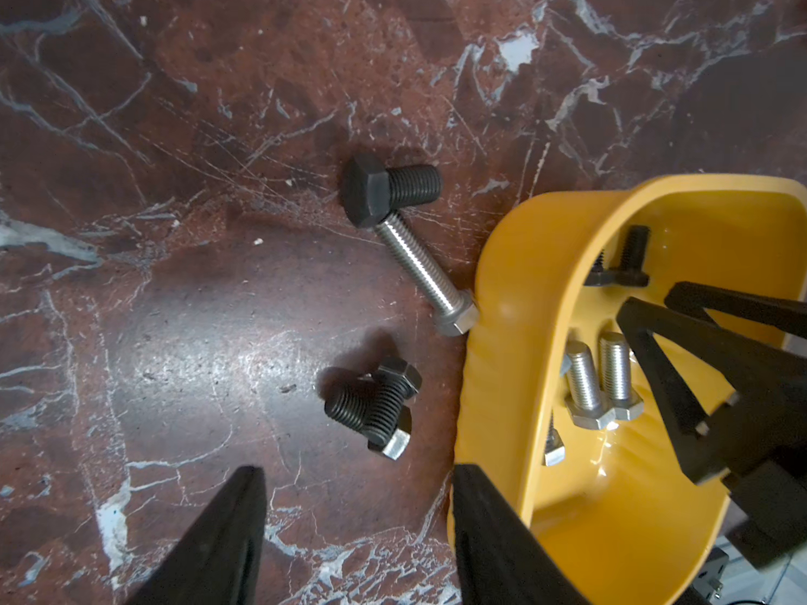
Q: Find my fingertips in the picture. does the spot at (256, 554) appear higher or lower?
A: lower
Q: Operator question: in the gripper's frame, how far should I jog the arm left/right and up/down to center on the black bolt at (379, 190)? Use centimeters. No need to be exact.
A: 1 to the right, then 5 up
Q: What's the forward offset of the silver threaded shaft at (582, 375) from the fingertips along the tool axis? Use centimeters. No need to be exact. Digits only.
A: 11
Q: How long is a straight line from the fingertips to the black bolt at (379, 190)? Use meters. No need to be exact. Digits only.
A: 0.09
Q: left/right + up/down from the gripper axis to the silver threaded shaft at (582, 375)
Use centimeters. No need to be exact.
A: 13 to the right, then 6 down
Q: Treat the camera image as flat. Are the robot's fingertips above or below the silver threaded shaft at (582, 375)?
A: below
